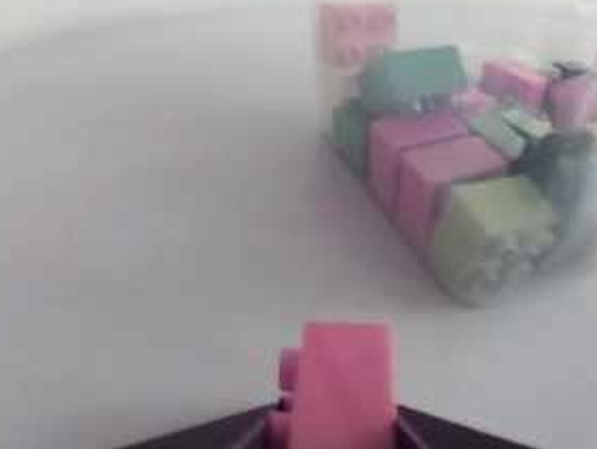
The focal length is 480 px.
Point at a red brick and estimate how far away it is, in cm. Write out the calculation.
Position in the image: (339, 411)
Edge pixels: (269, 418), (396, 418)
Size in the image = 396 - 269 = 127 px
Physical size: about 2.5 cm
Depth = focal length * physical size / size in the image = 480 * 2.5 / 127 = 9.4 cm
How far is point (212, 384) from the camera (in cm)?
13.0
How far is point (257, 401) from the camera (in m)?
0.13
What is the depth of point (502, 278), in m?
0.15
